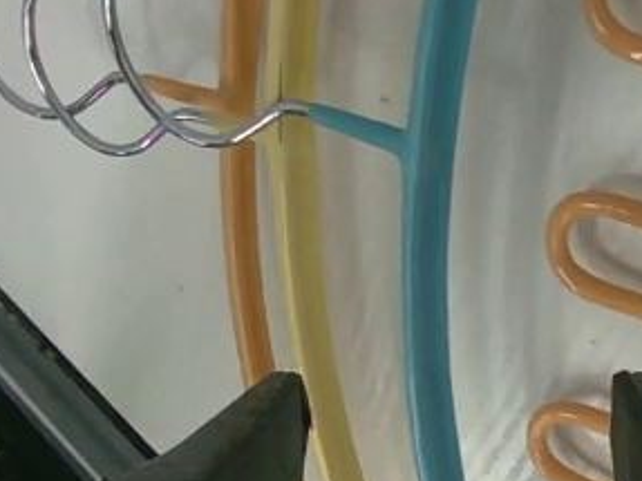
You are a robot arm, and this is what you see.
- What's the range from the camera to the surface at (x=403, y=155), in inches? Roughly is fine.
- I'd say 7 in.
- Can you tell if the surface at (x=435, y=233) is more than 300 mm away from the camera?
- no
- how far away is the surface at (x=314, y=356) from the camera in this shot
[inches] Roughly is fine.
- Looks like 9 in.
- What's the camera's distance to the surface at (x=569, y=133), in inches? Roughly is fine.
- Estimated at 7 in.
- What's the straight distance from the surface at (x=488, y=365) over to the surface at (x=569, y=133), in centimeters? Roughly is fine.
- Estimated: 6 cm.
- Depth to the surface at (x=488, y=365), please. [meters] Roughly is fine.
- Depth: 0.21 m.
